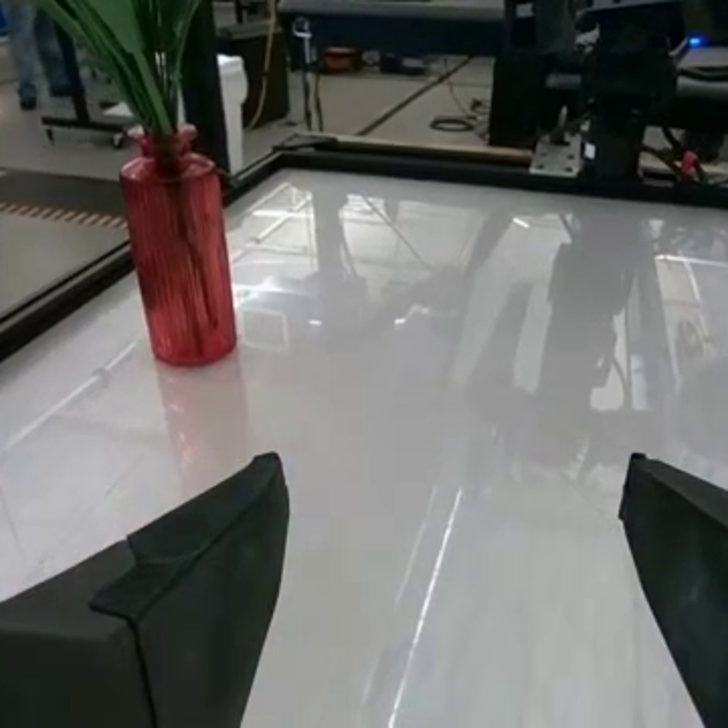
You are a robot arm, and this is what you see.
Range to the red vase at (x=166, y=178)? 0.341 m.
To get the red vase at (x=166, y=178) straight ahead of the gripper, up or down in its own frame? Up.
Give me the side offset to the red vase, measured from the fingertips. Left: 0.133 m.
